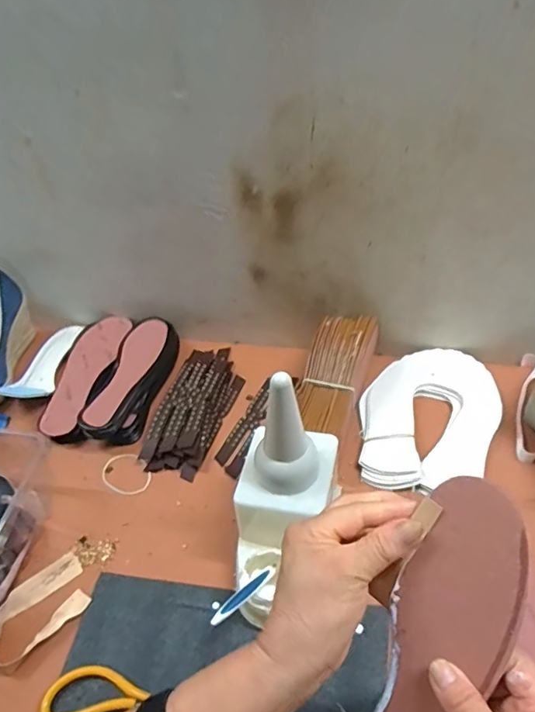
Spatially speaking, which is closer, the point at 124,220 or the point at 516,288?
the point at 516,288

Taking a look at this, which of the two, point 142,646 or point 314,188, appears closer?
point 142,646

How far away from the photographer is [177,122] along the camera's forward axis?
675 millimetres

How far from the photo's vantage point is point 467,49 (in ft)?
1.826

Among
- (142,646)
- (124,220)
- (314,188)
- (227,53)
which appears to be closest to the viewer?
(142,646)

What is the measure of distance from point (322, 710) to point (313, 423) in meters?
0.330

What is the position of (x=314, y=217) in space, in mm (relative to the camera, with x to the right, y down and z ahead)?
(62, -171, 710)

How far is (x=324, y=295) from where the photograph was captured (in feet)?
2.582

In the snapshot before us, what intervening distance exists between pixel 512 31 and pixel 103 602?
28.11 inches

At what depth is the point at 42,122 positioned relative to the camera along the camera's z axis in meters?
0.713

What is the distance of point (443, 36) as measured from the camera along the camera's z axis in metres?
0.555

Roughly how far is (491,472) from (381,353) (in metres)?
0.257

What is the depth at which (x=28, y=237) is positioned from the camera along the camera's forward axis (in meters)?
0.818

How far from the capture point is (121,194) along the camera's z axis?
30.47 inches

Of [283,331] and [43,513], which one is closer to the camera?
[43,513]

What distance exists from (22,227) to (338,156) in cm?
46.5

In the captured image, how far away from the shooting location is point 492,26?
54.0cm

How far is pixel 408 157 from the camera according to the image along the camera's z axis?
0.634 m

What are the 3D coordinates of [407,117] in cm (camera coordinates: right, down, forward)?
(15.1, -24.9, 60.7)

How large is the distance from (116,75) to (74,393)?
15.71 inches

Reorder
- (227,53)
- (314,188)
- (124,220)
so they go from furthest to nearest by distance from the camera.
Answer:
(124,220)
(314,188)
(227,53)

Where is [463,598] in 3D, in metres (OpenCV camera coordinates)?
(0.113, 0.141, 0.281)

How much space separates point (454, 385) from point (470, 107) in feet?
1.113
